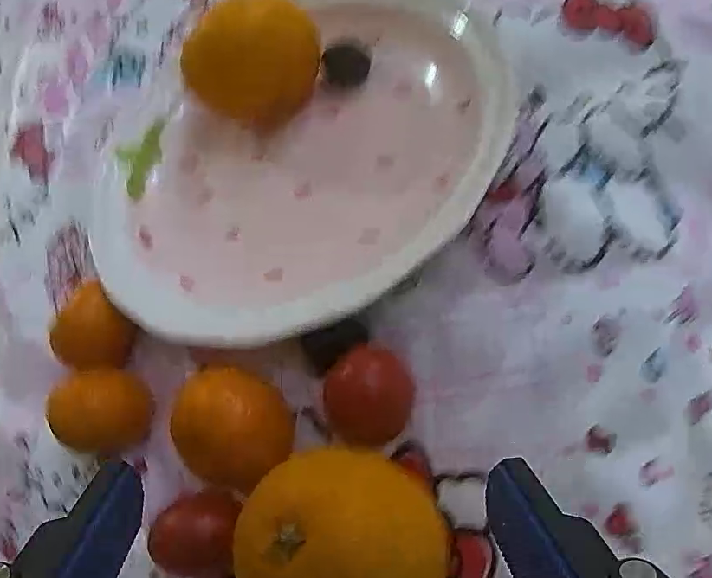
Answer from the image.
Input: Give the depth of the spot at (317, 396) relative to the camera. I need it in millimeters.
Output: 186 mm
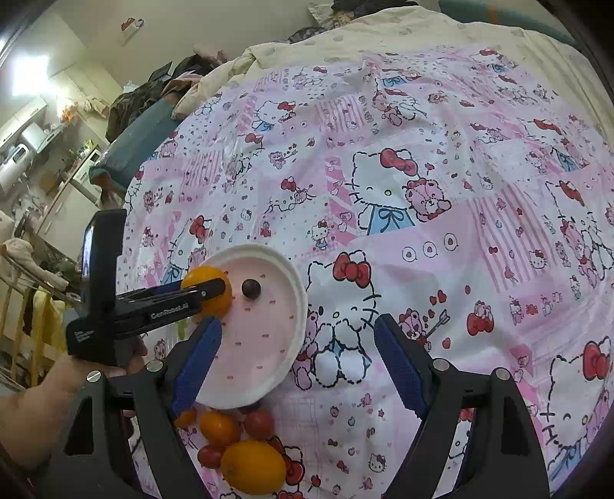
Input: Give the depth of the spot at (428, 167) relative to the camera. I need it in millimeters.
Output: 243 mm
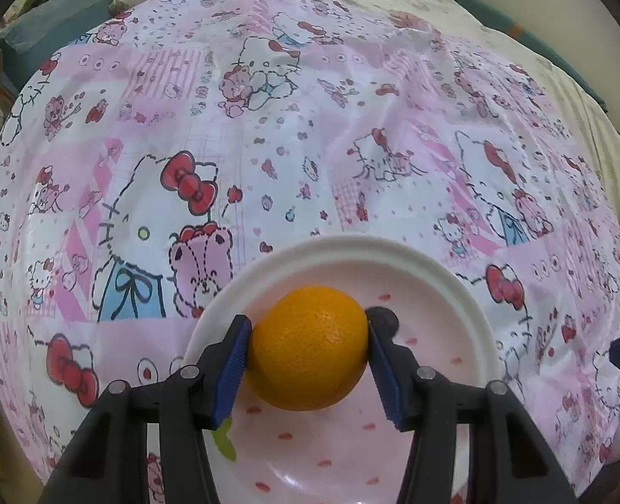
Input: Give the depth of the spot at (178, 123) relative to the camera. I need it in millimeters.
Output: 194 mm
